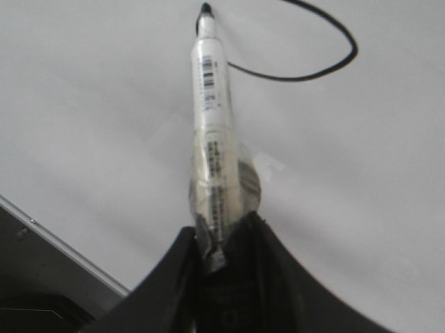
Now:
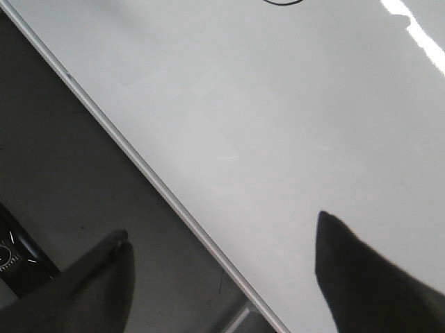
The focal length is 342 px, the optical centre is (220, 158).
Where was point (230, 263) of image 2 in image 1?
out of view
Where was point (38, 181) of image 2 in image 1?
hidden
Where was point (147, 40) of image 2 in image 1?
[103, 169]
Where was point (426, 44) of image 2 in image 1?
out of view
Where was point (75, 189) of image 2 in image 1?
hidden
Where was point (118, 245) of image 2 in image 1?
on the gripper
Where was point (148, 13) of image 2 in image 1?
[88, 133]
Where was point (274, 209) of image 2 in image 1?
out of view
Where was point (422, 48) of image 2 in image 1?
out of view
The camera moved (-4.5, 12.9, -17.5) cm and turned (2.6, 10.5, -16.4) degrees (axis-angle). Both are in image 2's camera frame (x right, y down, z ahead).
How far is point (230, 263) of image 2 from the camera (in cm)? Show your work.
Same point in image 1: out of view, so can't triangulate
Depth ≈ 48.2 cm
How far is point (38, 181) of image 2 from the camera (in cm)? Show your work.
Same point in image 1: hidden, so can't triangulate
Depth ≈ 106.3 cm
